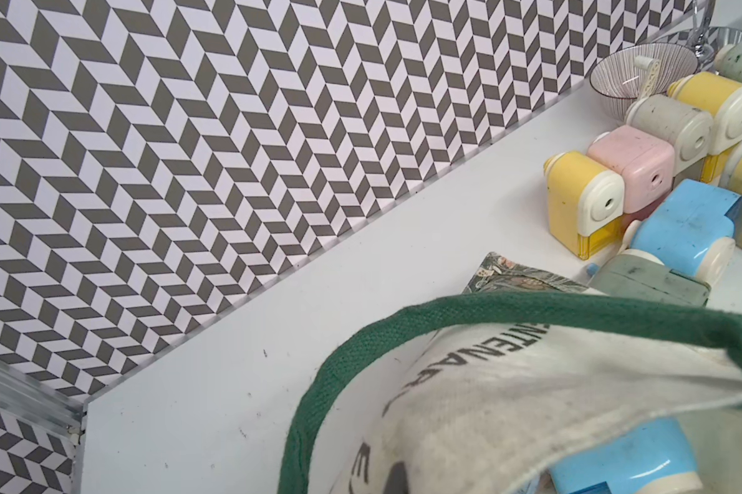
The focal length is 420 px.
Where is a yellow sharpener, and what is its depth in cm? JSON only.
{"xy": [587, 189], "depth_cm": 40.8}
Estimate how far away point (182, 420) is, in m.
0.494
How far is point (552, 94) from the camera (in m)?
0.693
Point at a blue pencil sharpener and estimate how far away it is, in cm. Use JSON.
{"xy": [686, 233], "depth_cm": 36.3}
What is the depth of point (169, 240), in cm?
53.9
